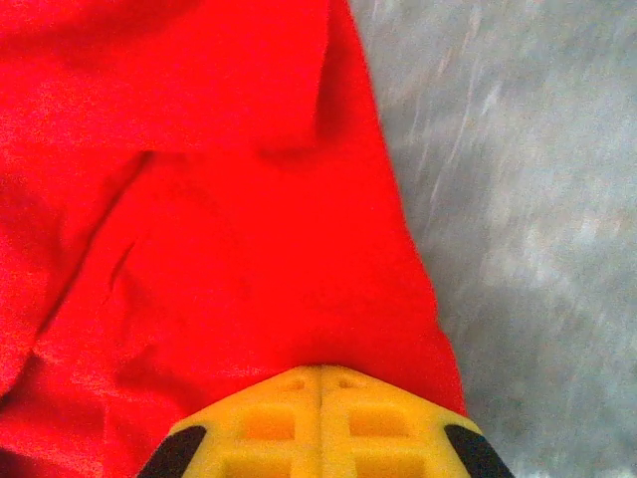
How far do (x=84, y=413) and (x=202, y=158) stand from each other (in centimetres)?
7.9

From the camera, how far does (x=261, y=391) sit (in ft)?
0.248

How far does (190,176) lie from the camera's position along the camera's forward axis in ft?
0.309

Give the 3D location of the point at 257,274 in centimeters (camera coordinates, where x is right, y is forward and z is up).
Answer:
(-1.5, 9.0, -0.9)

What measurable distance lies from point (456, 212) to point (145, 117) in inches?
2.93

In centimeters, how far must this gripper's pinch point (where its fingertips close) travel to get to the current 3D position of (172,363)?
3.8

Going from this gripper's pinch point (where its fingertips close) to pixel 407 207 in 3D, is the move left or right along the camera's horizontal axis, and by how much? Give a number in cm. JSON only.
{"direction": "right", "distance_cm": 1.8}

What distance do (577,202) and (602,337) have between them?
2.8 cm

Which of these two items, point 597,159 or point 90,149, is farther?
point 90,149

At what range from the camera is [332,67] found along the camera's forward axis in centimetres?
8.4

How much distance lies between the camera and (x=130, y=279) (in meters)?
0.098

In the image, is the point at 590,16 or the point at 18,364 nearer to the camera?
the point at 590,16

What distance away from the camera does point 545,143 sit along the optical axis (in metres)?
0.078

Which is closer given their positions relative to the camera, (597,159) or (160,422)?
(597,159)

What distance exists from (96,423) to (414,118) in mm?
115

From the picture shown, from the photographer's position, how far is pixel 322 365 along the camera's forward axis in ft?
0.285

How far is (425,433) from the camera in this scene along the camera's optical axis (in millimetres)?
61

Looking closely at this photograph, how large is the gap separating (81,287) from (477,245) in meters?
0.100

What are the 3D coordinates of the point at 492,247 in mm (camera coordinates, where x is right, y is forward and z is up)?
(36, 82, -2)

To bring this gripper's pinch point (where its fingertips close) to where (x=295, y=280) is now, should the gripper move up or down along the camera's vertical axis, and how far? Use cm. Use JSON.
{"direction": "up", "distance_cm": 2.5}

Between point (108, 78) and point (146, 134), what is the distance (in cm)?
1.7

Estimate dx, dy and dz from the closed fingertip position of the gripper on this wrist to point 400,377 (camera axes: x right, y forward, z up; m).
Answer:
(0.016, -0.010, 0.005)

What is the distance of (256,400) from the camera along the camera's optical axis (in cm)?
7.2

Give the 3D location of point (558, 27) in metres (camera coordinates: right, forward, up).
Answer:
(0.046, 0.075, 0.041)

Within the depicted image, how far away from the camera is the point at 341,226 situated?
0.281 feet
